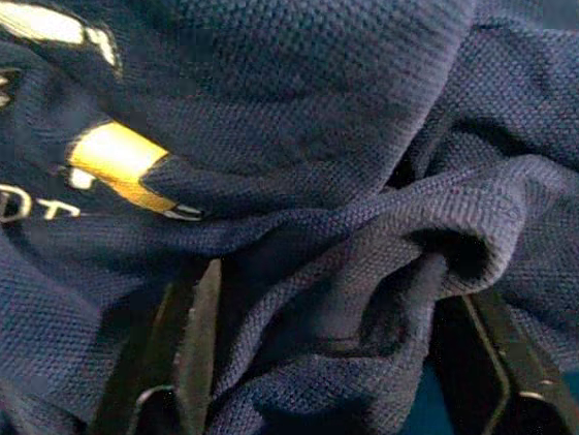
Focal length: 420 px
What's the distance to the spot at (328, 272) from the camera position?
81 millimetres.

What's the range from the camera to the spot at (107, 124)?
I'd estimate 87 millimetres.

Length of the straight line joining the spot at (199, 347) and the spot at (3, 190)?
About 62 millimetres.

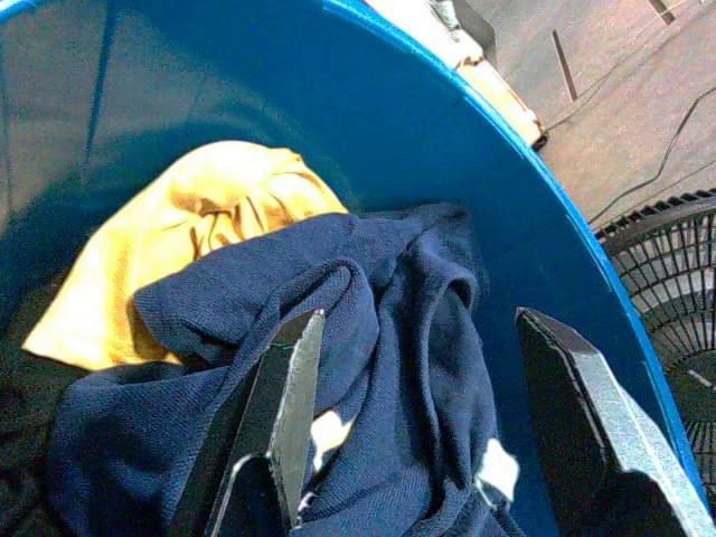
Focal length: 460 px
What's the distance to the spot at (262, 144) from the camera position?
261 millimetres.

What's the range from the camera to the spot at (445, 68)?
I'd estimate 247 millimetres.

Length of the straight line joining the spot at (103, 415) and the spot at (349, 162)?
About 193 millimetres.

